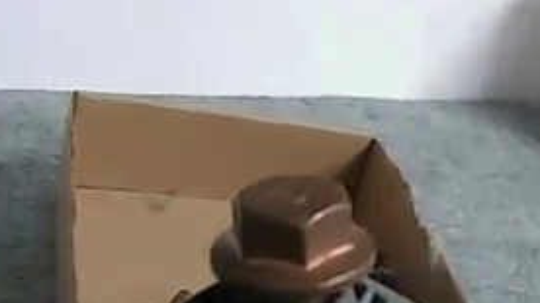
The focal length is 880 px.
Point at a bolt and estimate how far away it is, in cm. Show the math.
Pixel: (294, 237)
Edge pixels: (294, 176), (294, 298)
Apparent size = 298 - 176 = 122 px
True size ≈ 1.6 cm
Depth = focal length × true size / apparent size = 880 × 1.6 / 122 = 11.5 cm
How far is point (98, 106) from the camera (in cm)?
40.4
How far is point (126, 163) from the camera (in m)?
0.42
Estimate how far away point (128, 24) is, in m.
0.50
